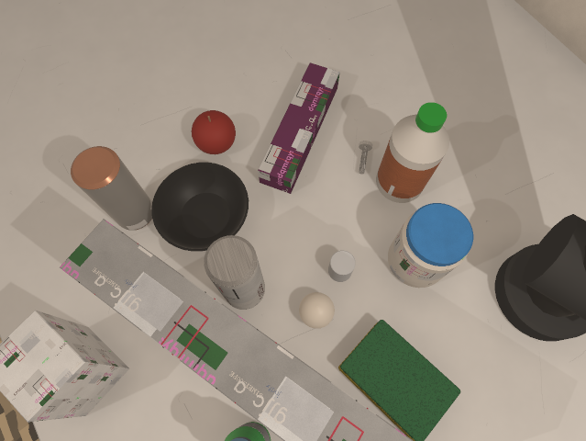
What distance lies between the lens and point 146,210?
56.5 centimetres

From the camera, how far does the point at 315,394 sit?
1.066 feet

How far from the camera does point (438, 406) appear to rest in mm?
476

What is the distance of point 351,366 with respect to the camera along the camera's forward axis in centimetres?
49.2

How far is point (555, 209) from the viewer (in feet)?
1.952

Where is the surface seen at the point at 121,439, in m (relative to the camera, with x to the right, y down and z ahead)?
(-0.194, 0.248, 0.495)

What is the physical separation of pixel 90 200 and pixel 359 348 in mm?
410

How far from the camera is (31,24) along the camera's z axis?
722 mm

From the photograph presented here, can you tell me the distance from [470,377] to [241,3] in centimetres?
66.2

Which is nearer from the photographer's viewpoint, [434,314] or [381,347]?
[381,347]

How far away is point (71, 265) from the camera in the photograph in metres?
0.362

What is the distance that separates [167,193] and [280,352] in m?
0.321

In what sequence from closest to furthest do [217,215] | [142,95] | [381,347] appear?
[381,347] → [217,215] → [142,95]

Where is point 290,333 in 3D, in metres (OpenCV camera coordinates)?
(-0.003, 0.139, 0.537)

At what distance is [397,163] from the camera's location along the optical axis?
1.702ft

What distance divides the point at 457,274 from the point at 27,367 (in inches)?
19.29

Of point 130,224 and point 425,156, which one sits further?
point 130,224

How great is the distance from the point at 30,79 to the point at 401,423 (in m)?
0.714

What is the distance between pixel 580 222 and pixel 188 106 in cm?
52.9

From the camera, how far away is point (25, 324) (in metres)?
0.425

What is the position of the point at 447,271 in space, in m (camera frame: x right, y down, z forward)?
(0.172, 0.056, 0.484)

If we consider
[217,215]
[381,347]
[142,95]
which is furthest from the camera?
[142,95]

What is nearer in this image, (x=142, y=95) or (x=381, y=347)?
(x=381, y=347)
